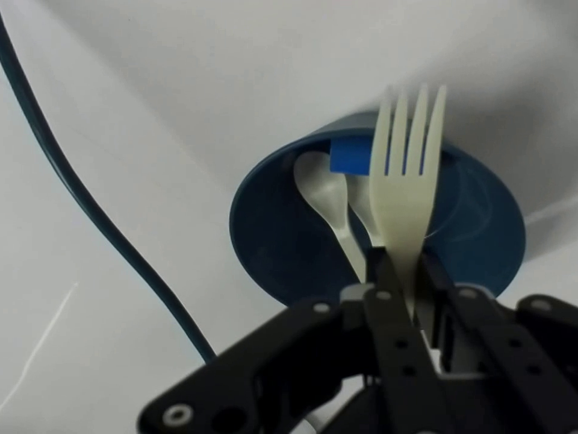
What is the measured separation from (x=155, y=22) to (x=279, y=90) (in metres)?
0.078

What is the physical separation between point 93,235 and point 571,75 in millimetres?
398

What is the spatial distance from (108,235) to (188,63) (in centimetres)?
11.3

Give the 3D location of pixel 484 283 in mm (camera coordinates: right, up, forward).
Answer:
(123, -42, 269)

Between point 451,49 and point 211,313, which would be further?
point 211,313

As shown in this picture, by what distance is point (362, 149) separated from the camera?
9.82 inches

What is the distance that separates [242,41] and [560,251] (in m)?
0.273

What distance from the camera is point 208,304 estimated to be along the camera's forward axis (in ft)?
1.527

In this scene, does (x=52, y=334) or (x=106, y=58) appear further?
(x=52, y=334)

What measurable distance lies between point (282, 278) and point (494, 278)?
0.462 ft

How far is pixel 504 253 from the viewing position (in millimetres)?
252

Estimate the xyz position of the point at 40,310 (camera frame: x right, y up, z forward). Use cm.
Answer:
(-28.3, -10.7, 52.9)

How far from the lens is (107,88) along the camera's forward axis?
0.296 metres

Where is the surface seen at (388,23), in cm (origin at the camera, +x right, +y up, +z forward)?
(5.2, 10.1, 22.7)

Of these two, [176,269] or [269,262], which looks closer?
[269,262]

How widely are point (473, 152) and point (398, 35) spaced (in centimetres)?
9.2

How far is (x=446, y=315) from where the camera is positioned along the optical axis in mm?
123

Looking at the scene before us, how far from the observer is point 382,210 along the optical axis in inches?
6.39

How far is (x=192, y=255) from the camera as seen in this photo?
0.411 m

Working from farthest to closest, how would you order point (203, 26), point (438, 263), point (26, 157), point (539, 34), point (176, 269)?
point (176, 269) → point (26, 157) → point (203, 26) → point (539, 34) → point (438, 263)

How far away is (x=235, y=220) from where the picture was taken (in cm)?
28.3

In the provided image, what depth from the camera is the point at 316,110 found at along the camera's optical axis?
27.4 centimetres

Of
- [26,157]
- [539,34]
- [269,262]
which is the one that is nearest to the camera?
[539,34]
